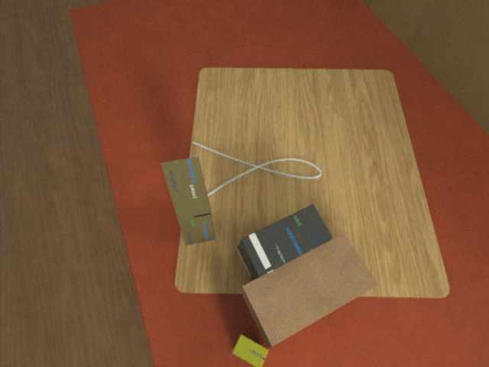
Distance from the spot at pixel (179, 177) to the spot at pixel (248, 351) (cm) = 19.5
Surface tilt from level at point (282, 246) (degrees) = 11
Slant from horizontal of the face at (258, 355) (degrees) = 0
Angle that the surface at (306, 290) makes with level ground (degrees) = 0
